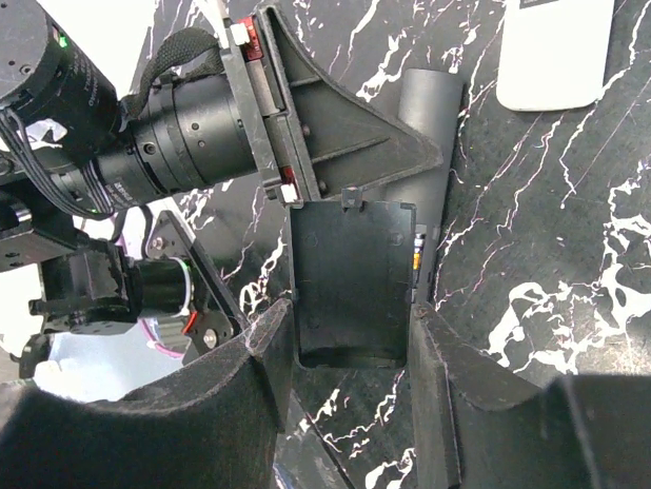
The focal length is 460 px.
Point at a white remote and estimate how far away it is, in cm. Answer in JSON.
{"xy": [557, 31], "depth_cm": 23.2}
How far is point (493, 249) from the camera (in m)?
0.275
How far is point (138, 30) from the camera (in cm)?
57.7
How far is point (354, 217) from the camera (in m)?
0.140
